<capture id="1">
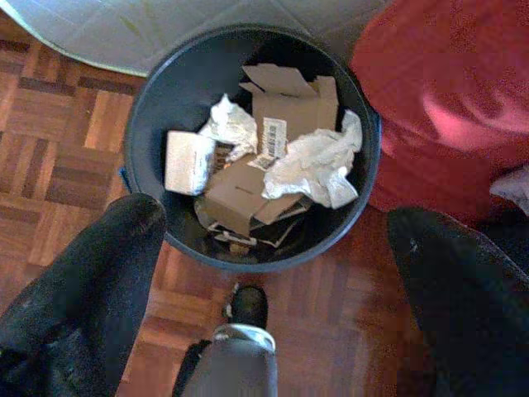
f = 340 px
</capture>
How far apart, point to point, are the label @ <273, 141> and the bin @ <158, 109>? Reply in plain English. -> Taking depth into account, the label @ <273, 141> and the bin @ <158, 109> are 174 millimeters apart.
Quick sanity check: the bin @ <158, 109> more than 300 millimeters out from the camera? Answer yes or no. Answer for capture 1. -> yes
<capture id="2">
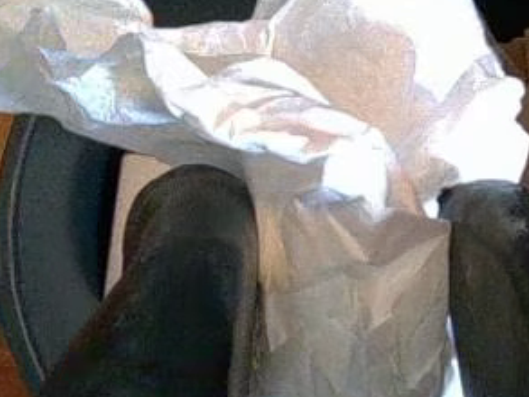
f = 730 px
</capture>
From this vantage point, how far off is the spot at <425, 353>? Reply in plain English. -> The depth of the spot at <425, 353> is 91 millimeters.
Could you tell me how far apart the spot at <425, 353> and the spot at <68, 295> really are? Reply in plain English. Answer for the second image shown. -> The estimated distance from the spot at <68, 295> to the spot at <425, 353> is 273 millimeters.
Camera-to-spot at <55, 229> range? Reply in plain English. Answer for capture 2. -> As far as I can tell, the spot at <55, 229> is 339 millimeters from the camera.
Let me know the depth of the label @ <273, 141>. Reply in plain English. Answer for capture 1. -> In camera coordinates, the label @ <273, 141> has a depth of 506 millimeters.
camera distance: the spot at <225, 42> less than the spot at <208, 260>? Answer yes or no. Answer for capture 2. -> no
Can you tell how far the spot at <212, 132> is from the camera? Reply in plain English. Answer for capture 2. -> As far as I can tell, the spot at <212, 132> is 91 millimeters from the camera.
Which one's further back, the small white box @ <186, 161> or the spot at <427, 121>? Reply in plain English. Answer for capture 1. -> Depth comparison of the small white box @ <186, 161> and the spot at <427, 121>: the farther is the small white box @ <186, 161>.
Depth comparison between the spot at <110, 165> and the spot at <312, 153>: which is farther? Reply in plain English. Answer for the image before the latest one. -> Of the pair the spot at <110, 165> and the spot at <312, 153>, the one farther out is the spot at <110, 165>.
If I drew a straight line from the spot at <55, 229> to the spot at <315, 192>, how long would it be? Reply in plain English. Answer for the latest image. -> The estimated distance from the spot at <315, 192> to the spot at <55, 229> is 268 millimeters.
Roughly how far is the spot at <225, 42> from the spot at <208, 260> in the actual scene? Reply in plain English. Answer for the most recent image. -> The spot at <208, 260> lies at a distance from the spot at <225, 42> of about 42 millimeters.
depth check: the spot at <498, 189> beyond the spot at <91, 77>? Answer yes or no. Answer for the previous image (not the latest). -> no
